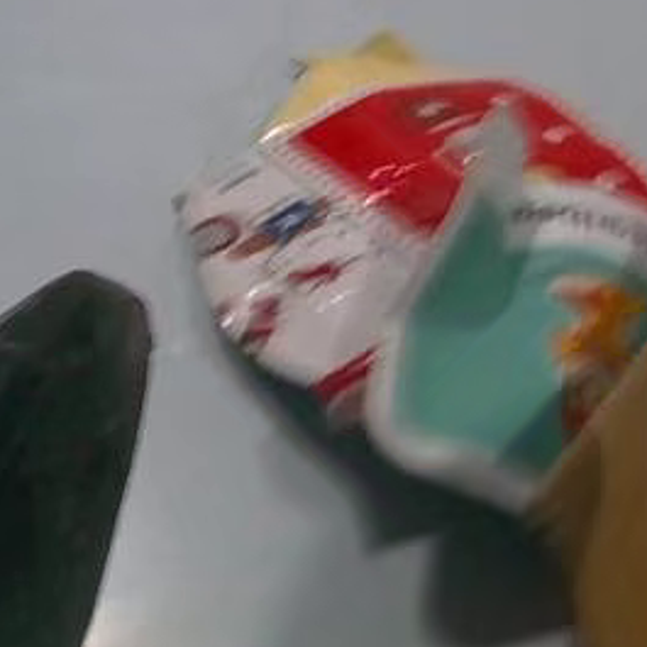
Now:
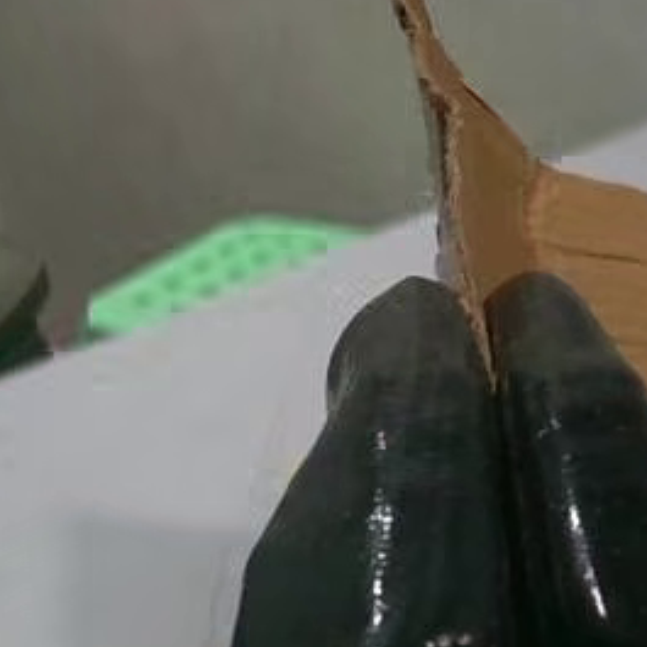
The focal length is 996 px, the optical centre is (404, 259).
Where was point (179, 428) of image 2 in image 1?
[173, 1]
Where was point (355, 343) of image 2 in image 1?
on the gripper
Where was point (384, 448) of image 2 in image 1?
on the gripper
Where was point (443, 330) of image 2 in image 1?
on the gripper
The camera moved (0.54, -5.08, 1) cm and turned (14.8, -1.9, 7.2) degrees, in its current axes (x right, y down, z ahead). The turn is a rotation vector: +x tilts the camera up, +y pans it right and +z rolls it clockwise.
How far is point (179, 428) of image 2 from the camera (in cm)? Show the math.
In image 1: (173, 1)
Lens distortion: small
With the camera's turn undone = (173, 1) rotated by (-14.8, 1.9, -7.2) degrees = (200, 292)
Parallax in y = 292 − 428 = -136 px
Pixels from centre = 292 − 259 = 33 px
Depth = (focal length × move down − pixels from centre × move ahead) ÷ parallax = (996 × (-5.08) − 33 × 1) ÷ (-136) = (-5059.68 − 33) ÷ (-136) = -5092.68 ÷ (-136) = 37.4 cm
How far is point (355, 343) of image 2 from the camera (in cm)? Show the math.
In image 1: it moves with the camera, so can't triangulate
Depth ≈ 8.6 cm
